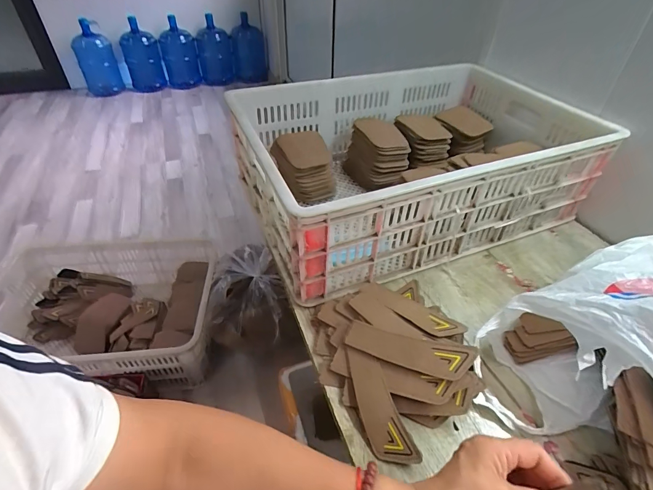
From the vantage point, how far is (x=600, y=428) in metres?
0.43

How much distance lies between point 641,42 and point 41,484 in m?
0.91

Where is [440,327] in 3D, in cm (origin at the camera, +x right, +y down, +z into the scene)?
(15.0, 10.8, 47.1)

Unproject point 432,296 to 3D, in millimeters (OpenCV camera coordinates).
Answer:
(175, 85, 592)

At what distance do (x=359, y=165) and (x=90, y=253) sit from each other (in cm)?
104.3

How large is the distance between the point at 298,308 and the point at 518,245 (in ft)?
1.46

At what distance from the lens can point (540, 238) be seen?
2.294 ft

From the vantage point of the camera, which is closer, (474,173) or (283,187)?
(283,187)

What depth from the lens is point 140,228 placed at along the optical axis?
178.3 cm

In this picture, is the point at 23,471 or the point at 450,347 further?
the point at 450,347

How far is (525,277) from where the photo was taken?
2.015 ft

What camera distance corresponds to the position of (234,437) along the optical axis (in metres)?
0.28

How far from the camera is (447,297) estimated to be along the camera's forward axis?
1.928ft

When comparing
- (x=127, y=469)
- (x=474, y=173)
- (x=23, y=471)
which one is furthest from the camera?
(x=474, y=173)

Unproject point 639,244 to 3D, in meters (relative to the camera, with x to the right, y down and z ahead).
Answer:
(0.444, -0.001, 0.508)

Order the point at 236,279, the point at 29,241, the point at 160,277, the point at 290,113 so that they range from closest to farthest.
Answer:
the point at 290,113, the point at 236,279, the point at 160,277, the point at 29,241

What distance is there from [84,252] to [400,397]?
1.27m

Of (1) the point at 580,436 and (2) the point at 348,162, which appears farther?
(2) the point at 348,162

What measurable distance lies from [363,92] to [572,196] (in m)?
0.49

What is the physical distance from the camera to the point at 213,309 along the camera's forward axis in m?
0.95

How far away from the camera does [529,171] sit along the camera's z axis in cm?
56.9

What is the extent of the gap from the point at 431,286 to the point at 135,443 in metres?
0.47

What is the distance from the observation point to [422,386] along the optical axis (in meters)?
0.42
